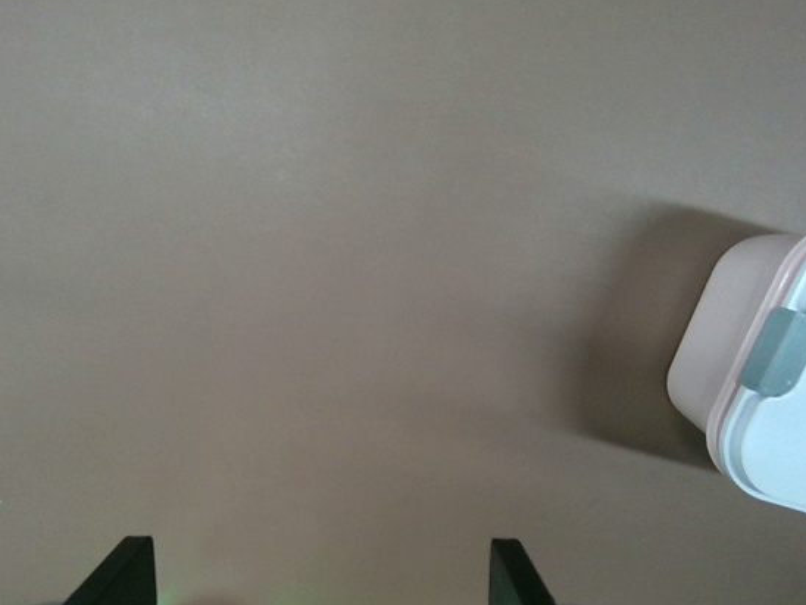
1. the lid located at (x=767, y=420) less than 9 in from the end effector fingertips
no
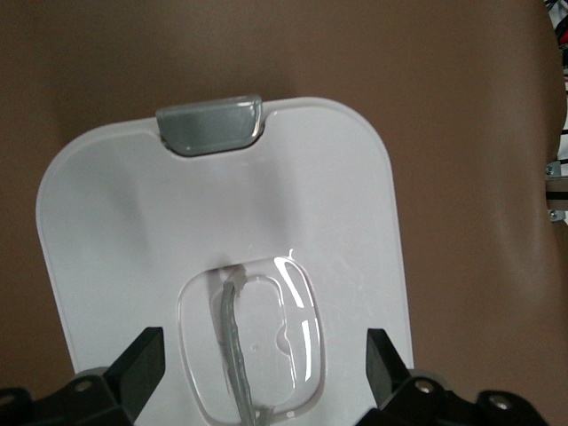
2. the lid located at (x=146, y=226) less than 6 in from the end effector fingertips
yes
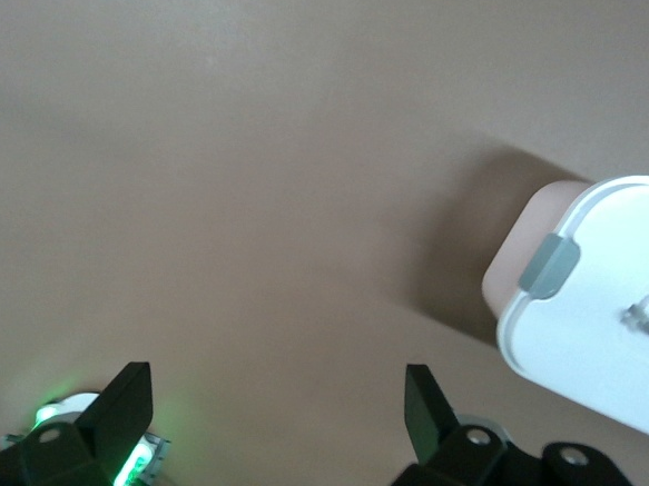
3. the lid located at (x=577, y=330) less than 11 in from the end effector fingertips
no
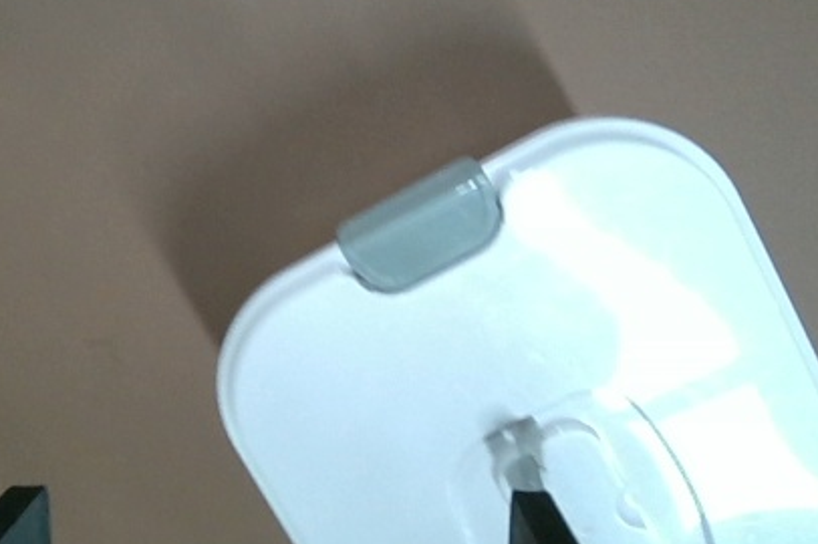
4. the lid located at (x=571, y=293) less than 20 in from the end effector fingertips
yes
